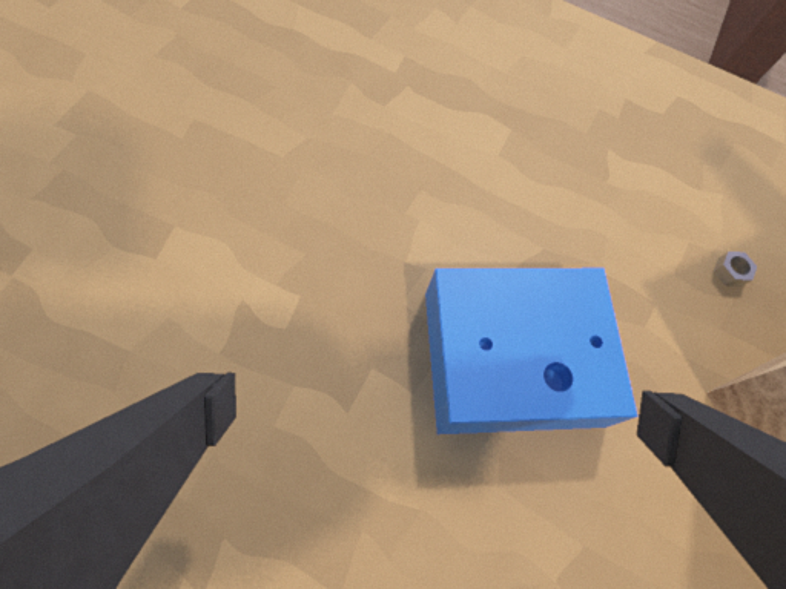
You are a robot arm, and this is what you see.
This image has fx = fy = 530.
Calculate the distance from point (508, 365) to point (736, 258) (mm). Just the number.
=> 122
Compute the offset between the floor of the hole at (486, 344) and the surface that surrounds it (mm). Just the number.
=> 5
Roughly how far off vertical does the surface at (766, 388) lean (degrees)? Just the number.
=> 0
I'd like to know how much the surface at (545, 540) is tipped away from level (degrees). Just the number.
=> 0
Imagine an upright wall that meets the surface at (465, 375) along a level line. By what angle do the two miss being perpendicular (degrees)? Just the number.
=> 0
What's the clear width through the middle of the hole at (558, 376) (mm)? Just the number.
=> 10
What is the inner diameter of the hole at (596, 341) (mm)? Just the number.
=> 5
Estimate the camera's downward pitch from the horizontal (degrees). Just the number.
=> 66
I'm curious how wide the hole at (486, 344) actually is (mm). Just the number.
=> 5
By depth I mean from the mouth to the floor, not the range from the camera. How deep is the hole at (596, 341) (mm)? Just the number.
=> 5
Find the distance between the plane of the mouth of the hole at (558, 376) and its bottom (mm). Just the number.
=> 9
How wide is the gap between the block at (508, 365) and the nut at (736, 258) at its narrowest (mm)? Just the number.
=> 62
